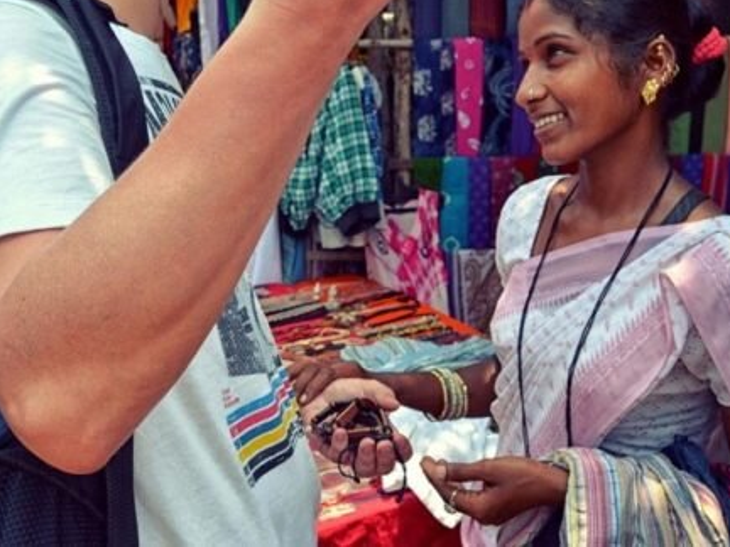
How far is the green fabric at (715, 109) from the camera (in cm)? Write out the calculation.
Opposite edges: (727, 53), (719, 152)
True span: about 39.7 cm
Span in pixels = sqrt((727 - 719)^2 + (152 - 53)^2) = 99 px
Focal length: about 970 px
Distance from the camera = focal length * true span / span in pixels = 970 * 39.7 / 99 = 389.0 cm
